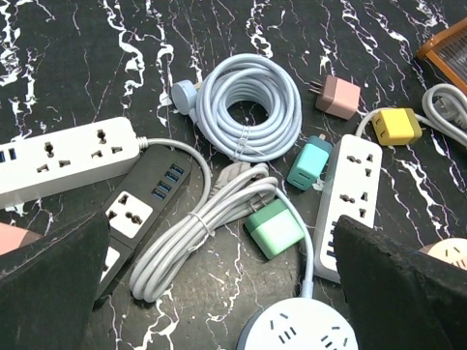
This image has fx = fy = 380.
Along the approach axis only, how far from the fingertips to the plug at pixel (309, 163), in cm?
about 18 centimeters
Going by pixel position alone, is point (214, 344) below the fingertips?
yes
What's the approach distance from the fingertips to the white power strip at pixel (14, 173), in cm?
about 14 centimeters
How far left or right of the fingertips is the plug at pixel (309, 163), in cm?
right by 9 centimeters
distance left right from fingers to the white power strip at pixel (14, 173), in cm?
left by 19 centimeters
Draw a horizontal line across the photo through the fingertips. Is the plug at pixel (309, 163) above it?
yes
